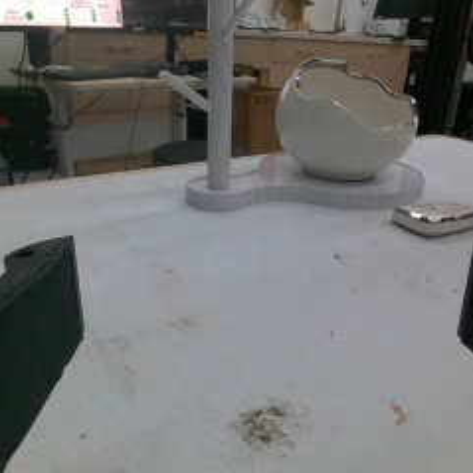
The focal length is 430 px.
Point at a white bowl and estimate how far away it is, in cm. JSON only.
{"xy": [345, 121], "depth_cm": 36.9}
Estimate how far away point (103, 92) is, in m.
1.386
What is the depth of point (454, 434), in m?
0.163
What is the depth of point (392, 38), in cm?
283.8
